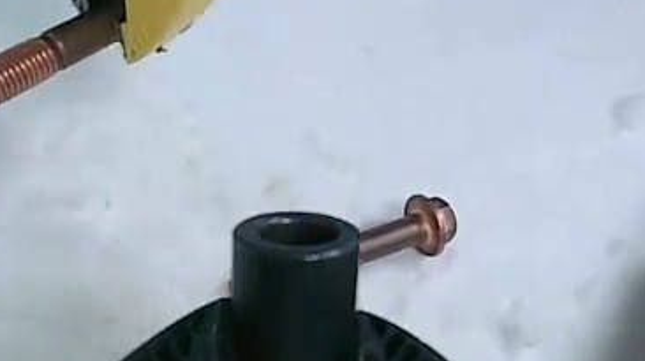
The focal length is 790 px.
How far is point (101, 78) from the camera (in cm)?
27.5
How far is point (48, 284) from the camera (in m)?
0.220
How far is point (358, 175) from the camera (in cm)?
27.2
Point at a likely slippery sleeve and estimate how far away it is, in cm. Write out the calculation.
Pixel: (291, 351)
Opposite edges: (232, 341), (357, 343)
Size in pixels = sqrt((357 - 232)^2 + (343 - 341)^2) = 125 px
True size ≈ 2.1 cm
Depth = focal length * true size / size in pixels = 790 * 2.1 / 125 = 13.3 cm
